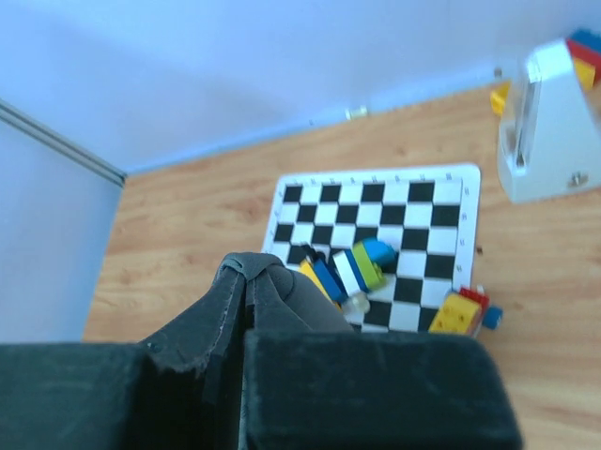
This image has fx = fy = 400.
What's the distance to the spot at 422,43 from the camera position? 597 mm or so.
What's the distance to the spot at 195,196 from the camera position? 848 mm or so.
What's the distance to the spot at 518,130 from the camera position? 469 mm or so.
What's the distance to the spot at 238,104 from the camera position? 745 mm or so.
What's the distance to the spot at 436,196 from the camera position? 596 mm or so.
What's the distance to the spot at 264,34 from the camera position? 598 mm or so.
